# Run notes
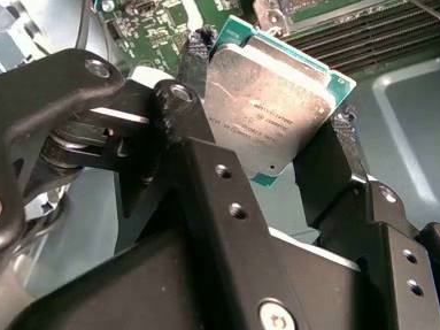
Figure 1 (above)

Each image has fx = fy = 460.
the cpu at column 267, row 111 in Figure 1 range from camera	0.14 metres.
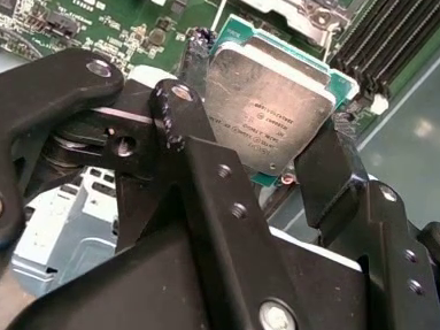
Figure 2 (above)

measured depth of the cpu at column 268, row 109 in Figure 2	0.15 metres.
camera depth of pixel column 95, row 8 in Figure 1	0.27 metres.
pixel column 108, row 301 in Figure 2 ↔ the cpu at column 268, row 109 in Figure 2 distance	0.10 metres.
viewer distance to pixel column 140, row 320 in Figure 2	0.06 metres.
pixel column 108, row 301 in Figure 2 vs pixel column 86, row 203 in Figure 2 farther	Pixel column 86, row 203 in Figure 2.
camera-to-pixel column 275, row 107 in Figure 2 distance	0.15 metres.
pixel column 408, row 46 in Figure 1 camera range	0.30 metres.
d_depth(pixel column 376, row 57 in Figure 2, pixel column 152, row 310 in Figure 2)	0.18 metres.
